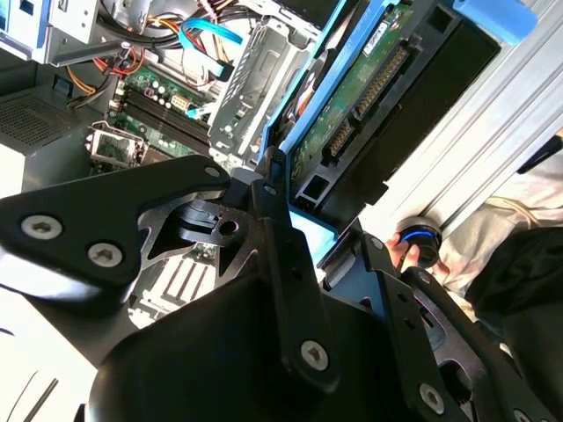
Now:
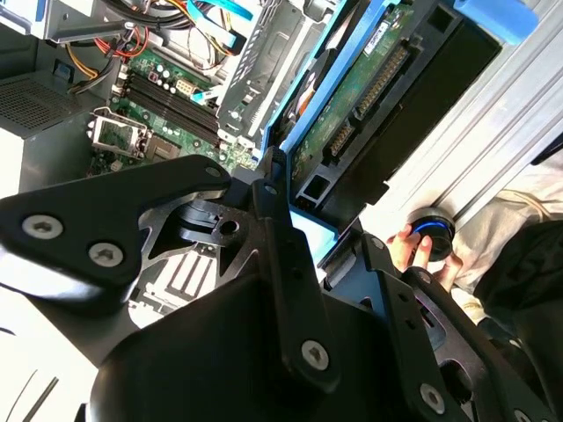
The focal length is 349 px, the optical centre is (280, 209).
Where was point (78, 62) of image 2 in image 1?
[77, 80]
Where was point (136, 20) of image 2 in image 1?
[132, 41]
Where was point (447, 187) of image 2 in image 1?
[435, 196]
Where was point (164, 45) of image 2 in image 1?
[159, 61]
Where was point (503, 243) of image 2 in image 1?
[493, 249]
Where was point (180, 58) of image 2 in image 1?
[175, 74]
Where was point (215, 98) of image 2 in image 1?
[208, 114]
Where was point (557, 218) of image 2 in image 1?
[544, 225]
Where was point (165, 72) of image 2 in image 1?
[161, 88]
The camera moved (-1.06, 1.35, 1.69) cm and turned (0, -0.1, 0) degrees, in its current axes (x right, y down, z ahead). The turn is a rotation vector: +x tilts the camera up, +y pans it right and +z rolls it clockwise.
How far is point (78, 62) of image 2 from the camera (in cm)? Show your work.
Same point in image 1: (77, 80)
Lens distortion: small
Corrected for the turn = (77, 80) rotated by (0, 0.1, 0) degrees = (78, 80)
Parallax in y = 80 - 62 = 18 px
Pixels from centre = 80 - 209 = -129 px
Depth = (focal length * move down - pixels from centre * move ahead) / parallax = (349 * 1.35 - (-129) * 1.69) / 18 = (471.15 - (-218.01)) / 18 = 689.16 / 18 = 38.3 cm
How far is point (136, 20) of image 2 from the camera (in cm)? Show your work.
Same point in image 1: (132, 41)
Lens distortion: small
Corrected for the turn = (132, 41) rotated by (0, 0.1, 0) degrees = (133, 41)
Parallax in y = 41 - 20 = 21 px
Pixels from centre = 41 - 209 = -168 px
Depth = (focal length * move down - pixels from centre * move ahead) / parallax = (349 * 1.35 - (-168) * 1.69) / 21 = (471.15 - (-283.92)) / 21 = 755.07 / 21 = 36.0 cm
